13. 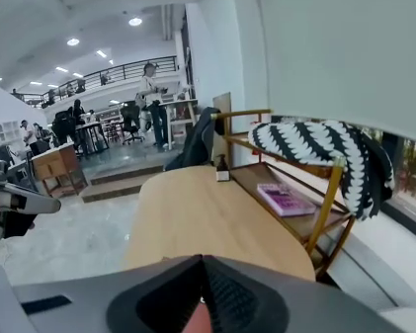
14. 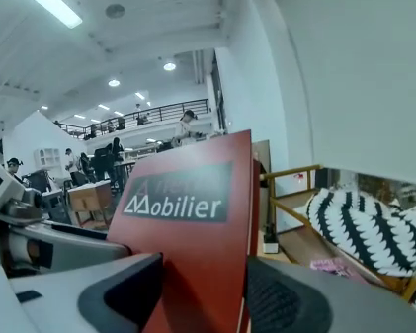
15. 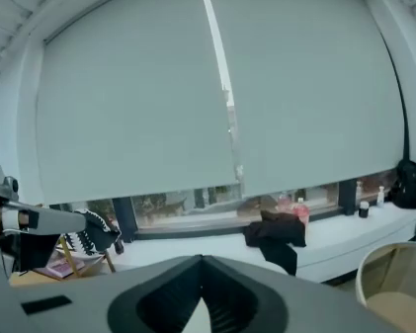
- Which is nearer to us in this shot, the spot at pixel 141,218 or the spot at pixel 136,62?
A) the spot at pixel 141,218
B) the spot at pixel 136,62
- B
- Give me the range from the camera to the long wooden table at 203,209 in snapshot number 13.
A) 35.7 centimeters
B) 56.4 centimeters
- B
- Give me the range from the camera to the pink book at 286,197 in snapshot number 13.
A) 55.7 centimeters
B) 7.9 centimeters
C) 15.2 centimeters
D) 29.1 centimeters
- A
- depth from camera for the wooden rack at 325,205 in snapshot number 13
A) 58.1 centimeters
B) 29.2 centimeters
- B
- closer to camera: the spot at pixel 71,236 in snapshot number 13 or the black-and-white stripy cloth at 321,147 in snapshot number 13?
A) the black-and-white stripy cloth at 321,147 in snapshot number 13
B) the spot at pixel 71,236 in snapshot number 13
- A
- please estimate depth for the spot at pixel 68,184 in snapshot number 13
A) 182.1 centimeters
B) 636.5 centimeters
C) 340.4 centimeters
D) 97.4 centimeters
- A
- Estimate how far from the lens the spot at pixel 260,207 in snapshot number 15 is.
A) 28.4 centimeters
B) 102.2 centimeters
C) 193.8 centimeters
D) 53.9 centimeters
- B
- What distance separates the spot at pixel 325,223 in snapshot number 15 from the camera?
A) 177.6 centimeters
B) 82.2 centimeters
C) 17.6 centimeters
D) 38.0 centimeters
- B
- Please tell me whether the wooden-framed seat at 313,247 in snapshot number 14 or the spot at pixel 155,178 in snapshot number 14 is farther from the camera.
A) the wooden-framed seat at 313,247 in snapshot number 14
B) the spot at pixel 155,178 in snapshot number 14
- A
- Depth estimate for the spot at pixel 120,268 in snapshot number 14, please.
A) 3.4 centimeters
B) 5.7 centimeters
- B
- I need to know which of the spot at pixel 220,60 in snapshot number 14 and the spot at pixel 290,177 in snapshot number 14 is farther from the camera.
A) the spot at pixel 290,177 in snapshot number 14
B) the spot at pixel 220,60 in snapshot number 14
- B
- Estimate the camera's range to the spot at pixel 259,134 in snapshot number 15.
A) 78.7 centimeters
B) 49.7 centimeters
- A
